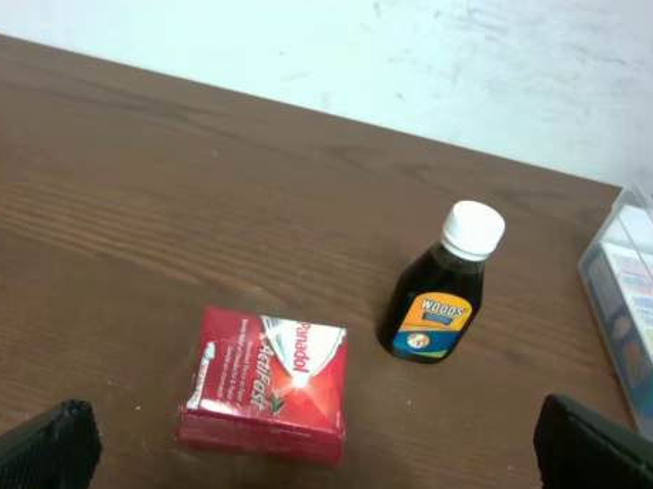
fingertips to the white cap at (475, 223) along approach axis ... 16 cm
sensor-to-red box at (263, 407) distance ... 23 cm
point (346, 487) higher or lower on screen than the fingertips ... lower
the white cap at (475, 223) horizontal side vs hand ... right
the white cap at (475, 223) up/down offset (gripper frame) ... 2 cm down
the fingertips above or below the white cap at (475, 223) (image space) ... below
